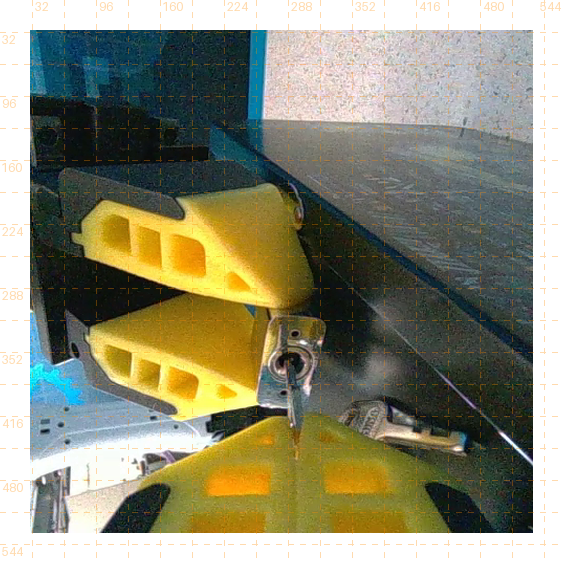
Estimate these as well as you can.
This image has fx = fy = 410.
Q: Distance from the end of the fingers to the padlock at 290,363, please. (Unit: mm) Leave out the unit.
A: 19
